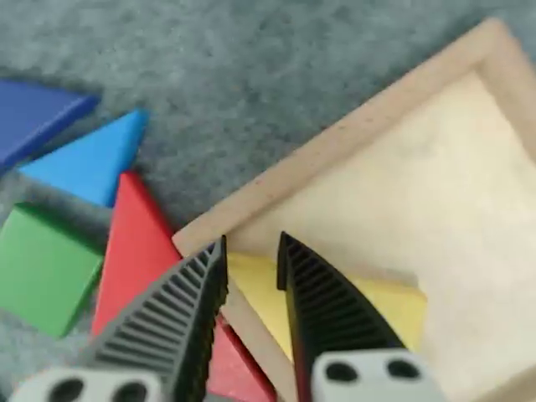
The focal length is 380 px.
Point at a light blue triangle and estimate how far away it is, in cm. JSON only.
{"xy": [93, 163], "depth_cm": 12.4}
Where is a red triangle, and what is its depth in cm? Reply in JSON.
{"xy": [135, 243], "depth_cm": 12.6}
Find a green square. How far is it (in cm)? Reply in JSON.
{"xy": [42, 268], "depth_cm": 12.8}
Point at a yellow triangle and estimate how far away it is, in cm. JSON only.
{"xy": [394, 306], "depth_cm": 12.3}
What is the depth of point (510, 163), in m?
0.124
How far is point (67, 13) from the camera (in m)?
0.129
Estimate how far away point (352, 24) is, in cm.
12.4
